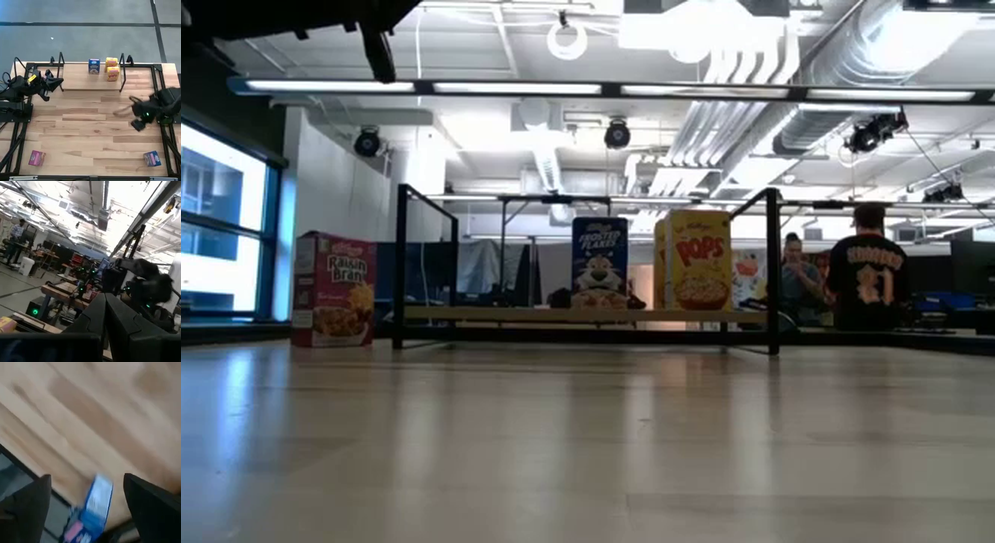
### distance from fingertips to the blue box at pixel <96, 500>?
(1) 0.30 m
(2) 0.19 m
2

